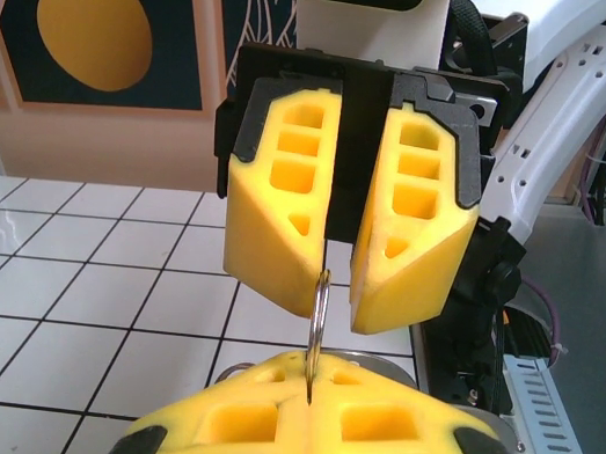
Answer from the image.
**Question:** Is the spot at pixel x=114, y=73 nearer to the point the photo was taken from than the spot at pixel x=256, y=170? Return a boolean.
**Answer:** false

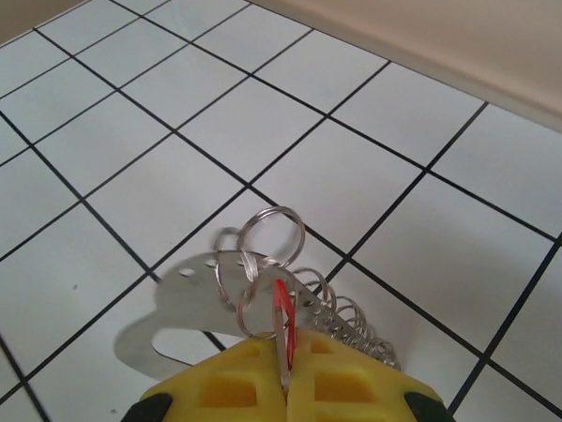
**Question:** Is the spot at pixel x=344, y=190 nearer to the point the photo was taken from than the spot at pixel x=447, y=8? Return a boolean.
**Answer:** true

